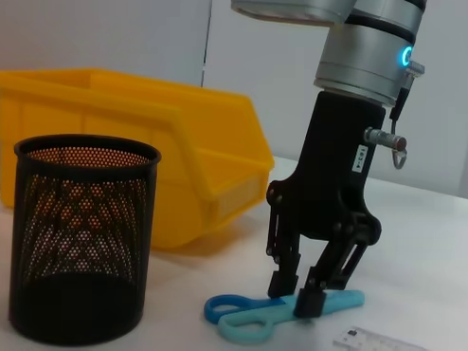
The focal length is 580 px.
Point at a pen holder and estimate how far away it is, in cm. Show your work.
Position in the image: (82, 237)
Edge pixels: (13, 237), (150, 242)
Size in pixels = sqrt((150 - 13)^2 + (242 - 237)^2) = 137 px
Actual size: about 7.6 cm
Depth = focal length * actual size / size in pixels = 580 * 7.6 / 137 = 32.2 cm
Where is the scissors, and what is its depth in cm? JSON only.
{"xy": [253, 318], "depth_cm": 37.3}
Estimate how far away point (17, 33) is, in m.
0.554
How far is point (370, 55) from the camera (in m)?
0.358
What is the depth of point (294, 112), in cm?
85.9
